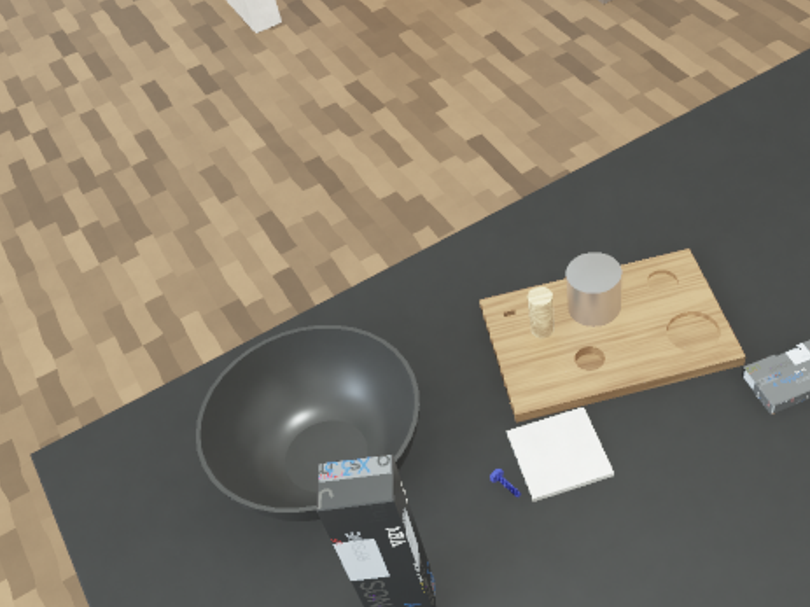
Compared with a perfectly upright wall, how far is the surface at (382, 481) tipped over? 89°
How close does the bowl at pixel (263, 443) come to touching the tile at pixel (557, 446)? 66 millimetres
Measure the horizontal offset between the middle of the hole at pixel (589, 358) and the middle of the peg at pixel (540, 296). 44 millimetres
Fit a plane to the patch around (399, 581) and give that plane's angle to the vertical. 0°
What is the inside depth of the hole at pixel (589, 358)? 9 millimetres
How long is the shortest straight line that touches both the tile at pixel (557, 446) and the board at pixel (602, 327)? 4 millimetres
